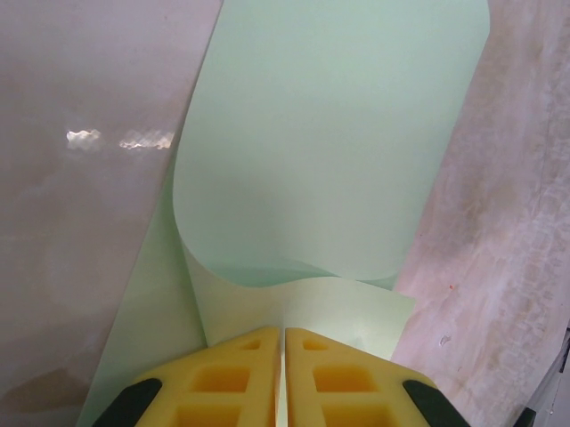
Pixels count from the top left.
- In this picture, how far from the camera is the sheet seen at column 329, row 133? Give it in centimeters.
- Roughly 8.9 cm.
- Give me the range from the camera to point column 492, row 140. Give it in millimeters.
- Roughly 161 mm.
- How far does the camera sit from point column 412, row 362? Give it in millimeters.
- Roughly 160 mm.
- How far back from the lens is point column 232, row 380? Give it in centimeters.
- Roughly 7.2 cm.
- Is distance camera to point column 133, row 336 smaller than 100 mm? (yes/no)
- Yes.
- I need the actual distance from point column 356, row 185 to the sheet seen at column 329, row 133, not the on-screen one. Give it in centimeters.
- Roughly 2.0 cm.
